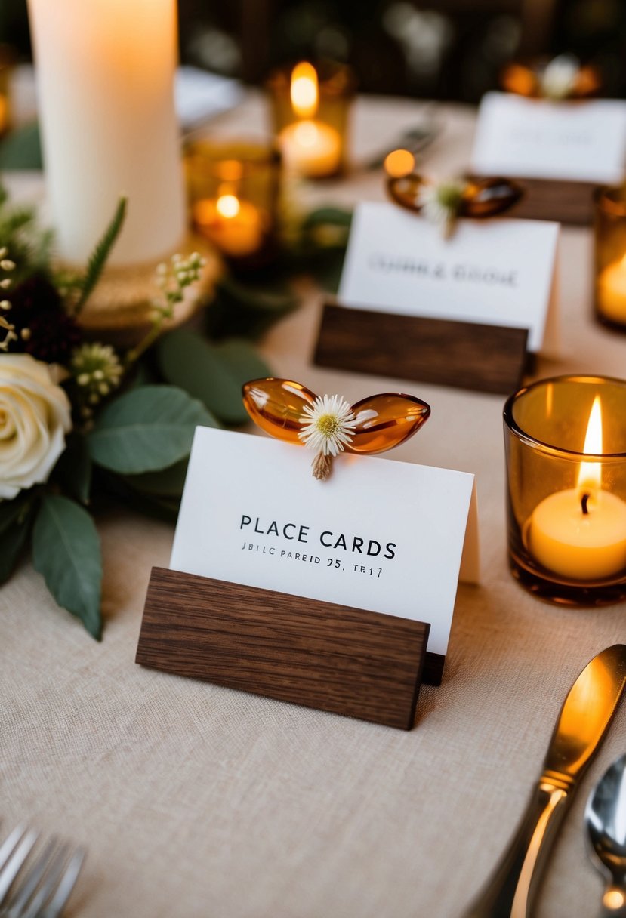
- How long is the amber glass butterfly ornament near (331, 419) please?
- 5.3 cm.
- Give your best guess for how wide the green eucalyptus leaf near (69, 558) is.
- Roughly 2.3 cm.
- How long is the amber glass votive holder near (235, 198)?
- I'd put the amber glass votive holder near (235, 198) at 6.5 cm.
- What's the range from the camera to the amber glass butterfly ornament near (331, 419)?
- The amber glass butterfly ornament near (331, 419) sits about 40.9 cm away.
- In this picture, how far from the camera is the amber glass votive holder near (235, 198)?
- Looks like 65.2 cm.
